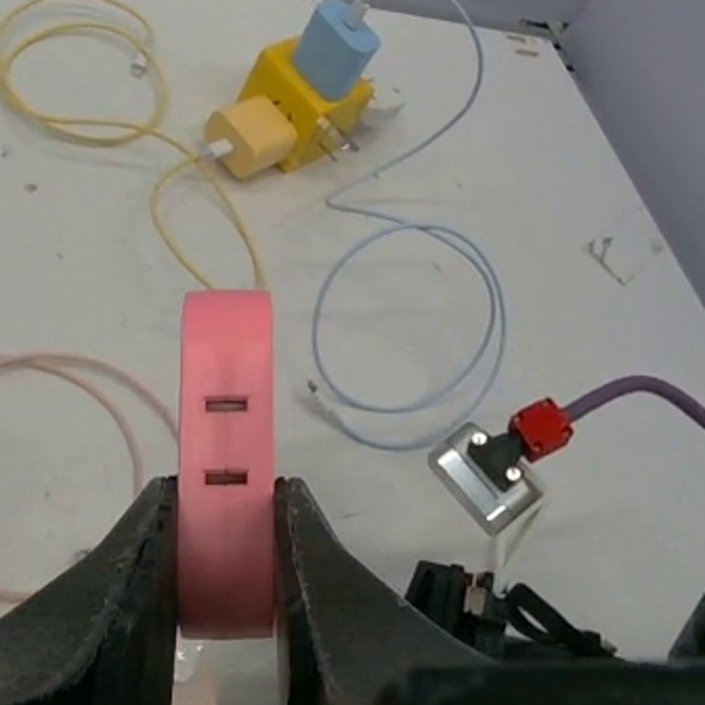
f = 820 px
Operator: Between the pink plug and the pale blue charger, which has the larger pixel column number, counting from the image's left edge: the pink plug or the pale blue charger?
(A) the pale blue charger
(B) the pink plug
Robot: (A) the pale blue charger
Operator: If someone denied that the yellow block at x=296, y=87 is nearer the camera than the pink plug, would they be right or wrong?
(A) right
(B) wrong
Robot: (A) right
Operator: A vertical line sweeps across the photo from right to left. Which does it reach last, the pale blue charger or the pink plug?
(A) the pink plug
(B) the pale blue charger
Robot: (A) the pink plug
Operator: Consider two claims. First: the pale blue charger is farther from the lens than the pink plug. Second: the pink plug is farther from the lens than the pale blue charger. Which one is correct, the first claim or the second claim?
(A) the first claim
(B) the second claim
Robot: (A) the first claim
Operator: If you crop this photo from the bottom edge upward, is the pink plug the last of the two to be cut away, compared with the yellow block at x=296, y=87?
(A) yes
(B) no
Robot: (B) no
